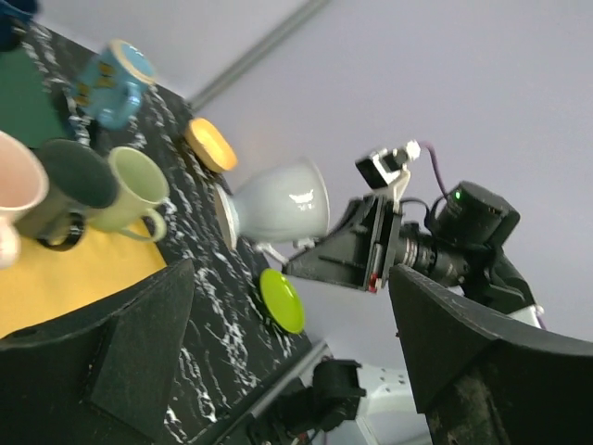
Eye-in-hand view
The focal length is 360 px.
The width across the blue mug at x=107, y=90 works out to 10.2 cm.
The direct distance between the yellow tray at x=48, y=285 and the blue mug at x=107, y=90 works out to 33.2 cm.
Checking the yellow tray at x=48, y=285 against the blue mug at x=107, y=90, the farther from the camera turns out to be the blue mug.
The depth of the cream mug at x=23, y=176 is 33.7 cm.
